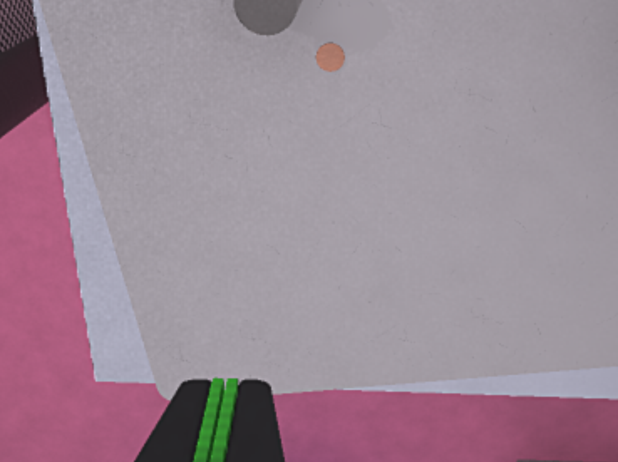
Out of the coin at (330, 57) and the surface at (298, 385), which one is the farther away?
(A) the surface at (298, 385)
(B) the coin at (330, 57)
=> (A) the surface at (298, 385)
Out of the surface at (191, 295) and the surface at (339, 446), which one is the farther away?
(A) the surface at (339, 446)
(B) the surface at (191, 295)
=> (A) the surface at (339, 446)
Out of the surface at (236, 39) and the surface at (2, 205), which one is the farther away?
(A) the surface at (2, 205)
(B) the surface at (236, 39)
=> (A) the surface at (2, 205)
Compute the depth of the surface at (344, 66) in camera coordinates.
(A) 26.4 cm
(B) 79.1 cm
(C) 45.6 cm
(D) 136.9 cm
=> (C) 45.6 cm
